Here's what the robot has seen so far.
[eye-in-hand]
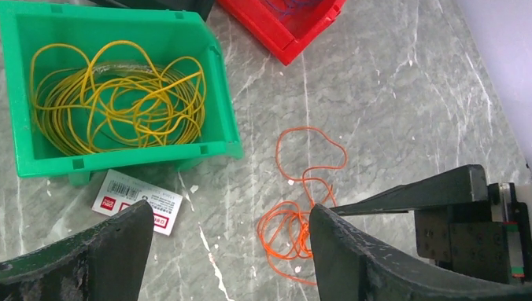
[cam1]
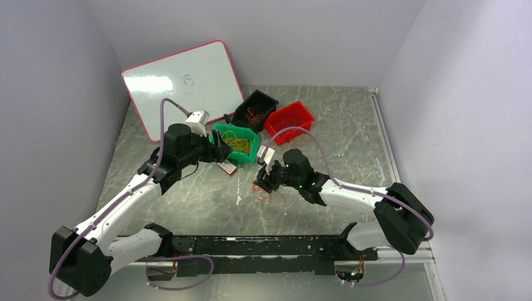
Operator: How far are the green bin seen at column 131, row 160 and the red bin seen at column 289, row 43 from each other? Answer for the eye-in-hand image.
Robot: 22.3 centimeters
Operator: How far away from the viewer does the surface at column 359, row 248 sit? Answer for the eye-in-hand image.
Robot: 9.3 centimeters
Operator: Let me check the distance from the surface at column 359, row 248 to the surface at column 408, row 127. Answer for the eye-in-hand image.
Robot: 45.1 centimeters
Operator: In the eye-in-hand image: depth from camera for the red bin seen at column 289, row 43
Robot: 37.6 centimeters
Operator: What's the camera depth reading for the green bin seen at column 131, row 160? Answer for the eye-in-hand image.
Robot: 23.2 centimeters
